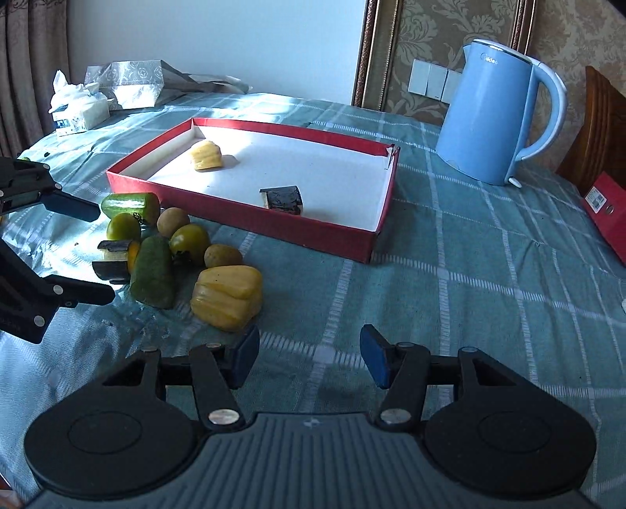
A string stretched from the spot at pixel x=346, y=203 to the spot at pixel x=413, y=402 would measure 26.2 cm.
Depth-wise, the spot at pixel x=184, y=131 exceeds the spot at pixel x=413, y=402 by 32.8 cm.
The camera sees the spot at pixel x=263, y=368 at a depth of 17.5 cm.
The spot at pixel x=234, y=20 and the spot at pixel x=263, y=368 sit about 86.4 cm from each other.
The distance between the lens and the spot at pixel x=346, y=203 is 30.6 cm.
